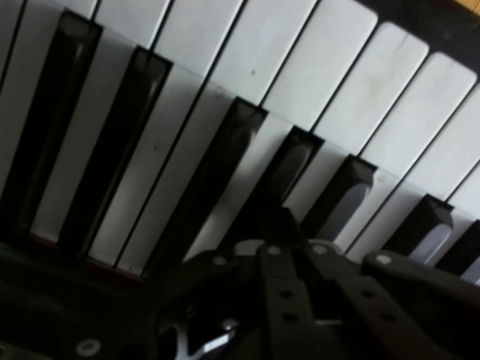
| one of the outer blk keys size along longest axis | 3.3 in |
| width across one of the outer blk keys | 0.6 in |
